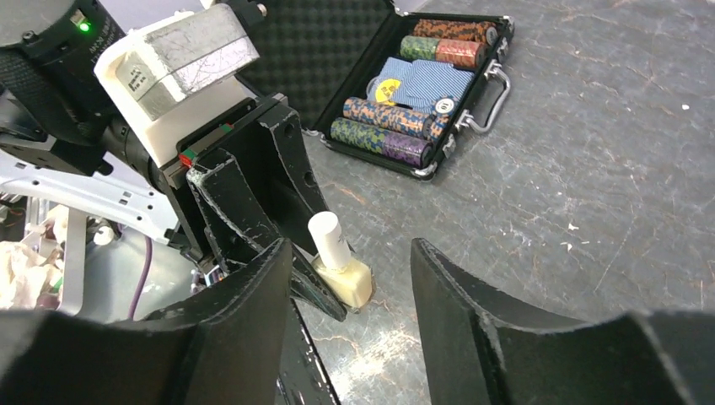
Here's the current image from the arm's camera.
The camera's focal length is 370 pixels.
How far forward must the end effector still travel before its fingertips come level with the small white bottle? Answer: About 1.7 centimetres along the axis.
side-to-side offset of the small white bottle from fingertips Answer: Maybe 0.4 centimetres left.
